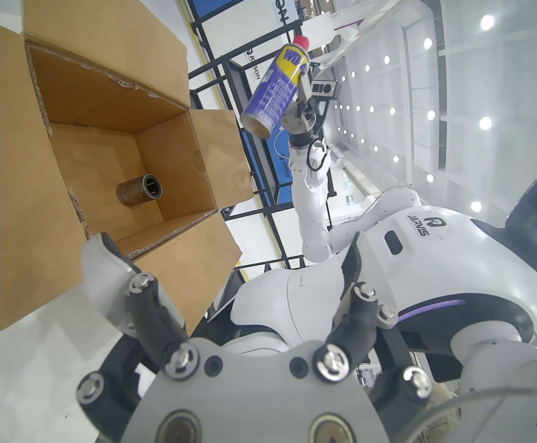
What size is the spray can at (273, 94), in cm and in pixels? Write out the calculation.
Real size ≈ 20.0 cm
Opposite edges: (251, 133), (306, 37)
Size in the image = √((306 - 251)² + (133 - 37)²) = 111 px
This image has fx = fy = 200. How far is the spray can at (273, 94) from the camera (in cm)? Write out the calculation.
Depth = focal length · real size / size in the image = 200 · 20.0 / 111 = 36.0 cm
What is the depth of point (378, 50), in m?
4.331
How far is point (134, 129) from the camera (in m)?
0.430
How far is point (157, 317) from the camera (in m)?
0.073
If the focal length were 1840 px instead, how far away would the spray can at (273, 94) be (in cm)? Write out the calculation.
Depth = focal length · real size / size in the image = 1840 · 20.0 / 111 = 331.5 cm
